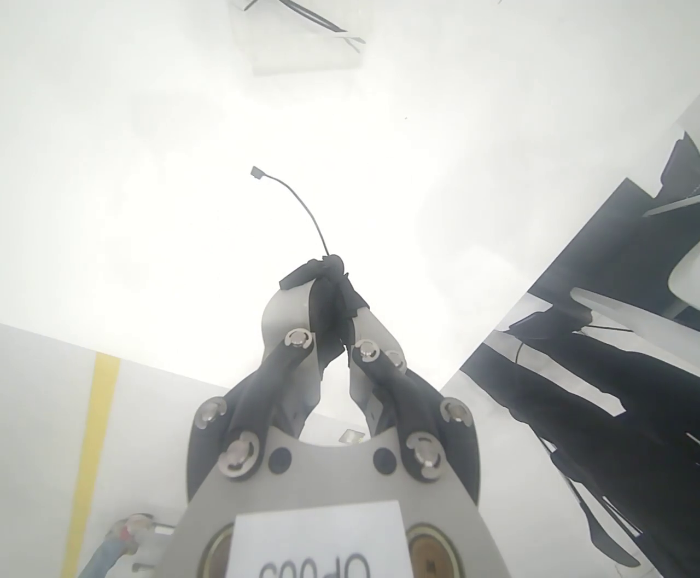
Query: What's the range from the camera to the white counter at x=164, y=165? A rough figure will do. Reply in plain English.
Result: Depth: 23 centimetres.
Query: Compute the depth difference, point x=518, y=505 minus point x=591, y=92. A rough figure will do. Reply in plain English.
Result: 147 centimetres behind.
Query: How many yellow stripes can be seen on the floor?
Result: There is one yellow stripe on the floor.
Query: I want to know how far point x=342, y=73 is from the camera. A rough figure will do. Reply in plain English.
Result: Roughly 20 centimetres.
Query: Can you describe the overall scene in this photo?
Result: A grey and black two-fingered gripper reaches over a bright white surface, holding a thin dark cable with a small connector on its end. A translucent container with cables in it sits at the top edge, and black items fill the right side. On the left, a yellow stripe runs along the pale floor.
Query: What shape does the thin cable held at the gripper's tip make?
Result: A gentle curve
